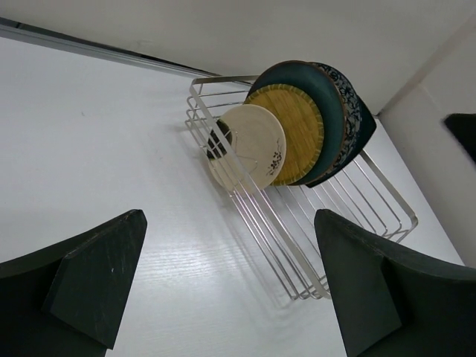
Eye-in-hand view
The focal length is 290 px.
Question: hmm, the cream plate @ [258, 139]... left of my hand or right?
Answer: Right

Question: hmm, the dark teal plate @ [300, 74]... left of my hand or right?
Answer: Right

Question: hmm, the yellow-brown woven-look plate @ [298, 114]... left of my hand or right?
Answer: Right

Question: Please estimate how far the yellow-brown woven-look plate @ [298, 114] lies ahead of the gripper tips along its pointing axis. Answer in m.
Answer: About 0.314 m

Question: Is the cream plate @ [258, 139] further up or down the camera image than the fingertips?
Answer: Up

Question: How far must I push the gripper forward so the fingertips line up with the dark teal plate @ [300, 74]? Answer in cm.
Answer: About 34.8 cm

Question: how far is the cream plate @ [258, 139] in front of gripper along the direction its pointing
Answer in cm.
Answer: About 27.8 cm

